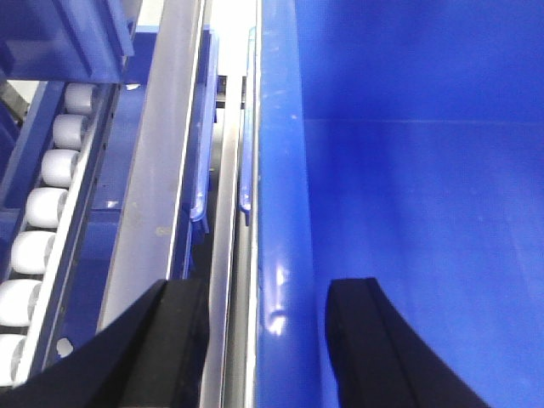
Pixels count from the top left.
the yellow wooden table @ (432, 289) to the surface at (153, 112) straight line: No yellow wooden table visible.
range to the surface at (70, 189): 33.9 centimeters.
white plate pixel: No white plate in this image.
steel rail pixel: (162, 170)
spatial distance the surface at (76, 152) to the surface at (171, 283): 28.7 centimeters.
